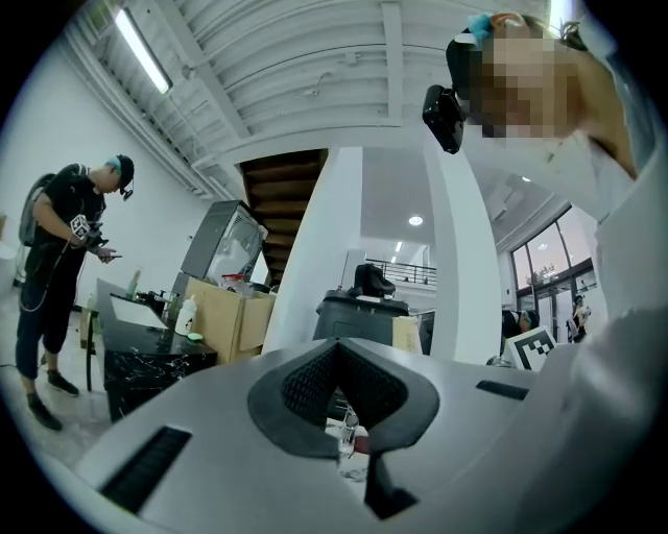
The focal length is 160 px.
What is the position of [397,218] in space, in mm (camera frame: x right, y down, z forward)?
(2496, -1829, 6018)

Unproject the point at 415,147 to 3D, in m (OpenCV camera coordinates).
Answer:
(0.733, -1.059, 1.155)

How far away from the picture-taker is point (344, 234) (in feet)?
6.788

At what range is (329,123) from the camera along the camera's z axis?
1150mm

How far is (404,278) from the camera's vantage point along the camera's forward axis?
261.48 inches

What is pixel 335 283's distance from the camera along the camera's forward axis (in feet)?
6.285

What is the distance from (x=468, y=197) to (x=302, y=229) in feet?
3.292

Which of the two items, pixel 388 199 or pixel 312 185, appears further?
pixel 388 199

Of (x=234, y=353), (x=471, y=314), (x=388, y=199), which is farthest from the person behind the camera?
(x=388, y=199)

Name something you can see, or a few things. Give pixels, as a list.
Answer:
- chrome faucet (349,429)

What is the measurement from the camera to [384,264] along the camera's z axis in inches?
275.55

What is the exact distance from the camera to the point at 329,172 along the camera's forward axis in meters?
1.223

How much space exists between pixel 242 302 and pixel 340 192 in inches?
54.71

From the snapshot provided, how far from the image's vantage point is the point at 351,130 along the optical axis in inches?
46.14

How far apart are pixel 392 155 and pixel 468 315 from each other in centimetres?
490.9

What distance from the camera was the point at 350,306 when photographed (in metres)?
0.883

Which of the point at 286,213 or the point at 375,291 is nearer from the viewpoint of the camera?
the point at 375,291

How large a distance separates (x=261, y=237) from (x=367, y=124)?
1605 mm
